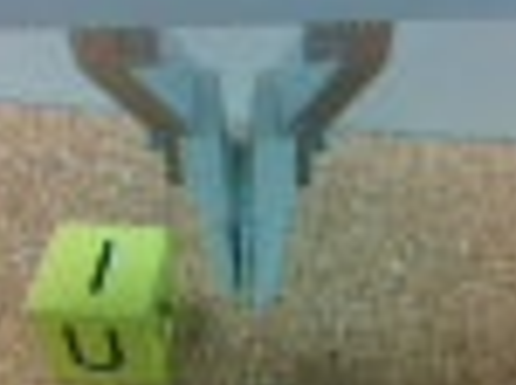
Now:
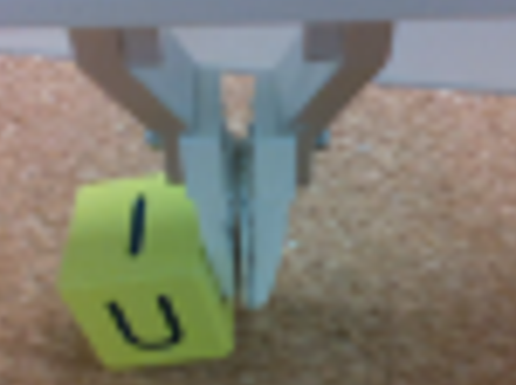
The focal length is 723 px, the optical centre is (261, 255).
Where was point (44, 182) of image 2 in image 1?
out of view
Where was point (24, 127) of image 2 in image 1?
out of view
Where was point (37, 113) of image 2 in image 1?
out of view
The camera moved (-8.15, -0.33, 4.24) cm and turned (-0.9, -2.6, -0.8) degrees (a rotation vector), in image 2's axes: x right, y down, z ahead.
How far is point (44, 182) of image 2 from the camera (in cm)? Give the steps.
In image 1: out of view, so can't triangulate
Depth by eye ≈ 23.9 cm
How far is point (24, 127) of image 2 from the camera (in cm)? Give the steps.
In image 1: out of view, so can't triangulate
Depth by eye ≈ 25.7 cm
